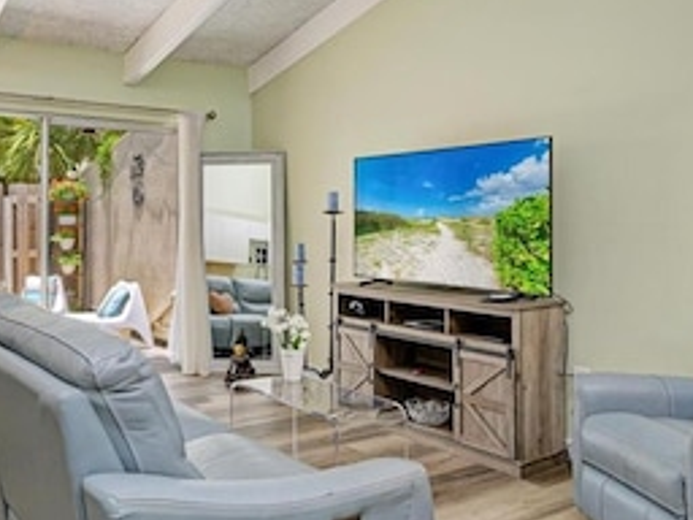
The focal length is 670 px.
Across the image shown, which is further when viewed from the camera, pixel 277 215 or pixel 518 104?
pixel 277 215

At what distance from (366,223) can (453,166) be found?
0.80 meters

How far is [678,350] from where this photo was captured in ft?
11.6

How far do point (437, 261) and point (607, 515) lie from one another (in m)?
1.64

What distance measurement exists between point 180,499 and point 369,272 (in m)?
3.19

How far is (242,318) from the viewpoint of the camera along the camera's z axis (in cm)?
539

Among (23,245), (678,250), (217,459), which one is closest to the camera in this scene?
(217,459)

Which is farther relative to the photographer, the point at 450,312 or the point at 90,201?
the point at 90,201

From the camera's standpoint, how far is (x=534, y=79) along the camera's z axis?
386 centimetres

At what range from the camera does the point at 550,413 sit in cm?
374

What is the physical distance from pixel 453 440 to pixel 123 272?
2961 millimetres

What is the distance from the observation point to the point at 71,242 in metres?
4.91

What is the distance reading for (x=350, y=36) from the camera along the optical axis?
4801mm

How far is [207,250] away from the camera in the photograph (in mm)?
5309

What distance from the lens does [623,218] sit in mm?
3632

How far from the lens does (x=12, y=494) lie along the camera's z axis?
1808mm

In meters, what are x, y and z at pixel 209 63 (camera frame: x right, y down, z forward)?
(-1.17, -1.64, 5.35)

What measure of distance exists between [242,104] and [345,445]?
10.3ft

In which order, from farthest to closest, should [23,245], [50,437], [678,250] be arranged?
[23,245]
[678,250]
[50,437]

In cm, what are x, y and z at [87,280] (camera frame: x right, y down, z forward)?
(-211, 16, 512)

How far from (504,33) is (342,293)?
5.84 ft

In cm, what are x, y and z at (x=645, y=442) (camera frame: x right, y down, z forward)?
(98, 62, 269)

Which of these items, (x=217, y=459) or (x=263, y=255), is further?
(x=263, y=255)
